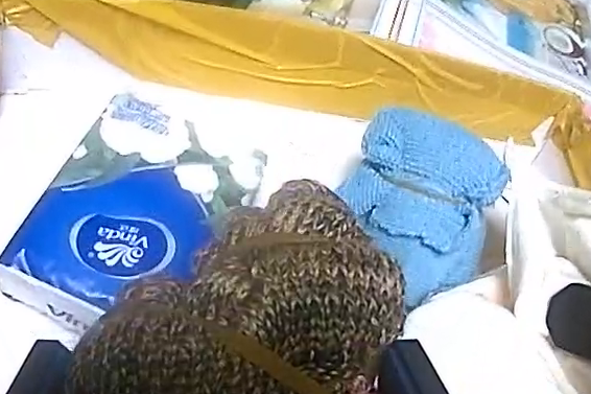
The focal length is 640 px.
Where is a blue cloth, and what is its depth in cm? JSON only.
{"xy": [424, 183], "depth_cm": 19.2}
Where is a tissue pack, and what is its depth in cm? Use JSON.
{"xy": [145, 183], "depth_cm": 17.8}
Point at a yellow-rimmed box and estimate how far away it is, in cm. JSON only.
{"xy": [99, 37], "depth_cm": 20.9}
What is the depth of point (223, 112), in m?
0.232
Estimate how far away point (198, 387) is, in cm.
9.3
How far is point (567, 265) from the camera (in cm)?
16.7
